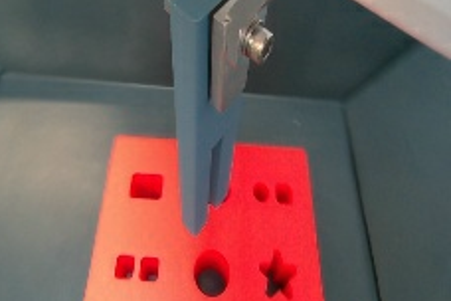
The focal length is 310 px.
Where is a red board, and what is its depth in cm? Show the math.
Location: (254, 260)
Opposite edges: (91, 264), (319, 264)
Apparent size = 319 − 91 = 228 px
Actual size ≈ 22.9 cm
Distance = focal length × actual size ÷ apparent size = 310 × 22.9 ÷ 228 = 31.1 cm
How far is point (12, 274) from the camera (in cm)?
35.5
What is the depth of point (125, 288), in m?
0.30
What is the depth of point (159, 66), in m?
0.46
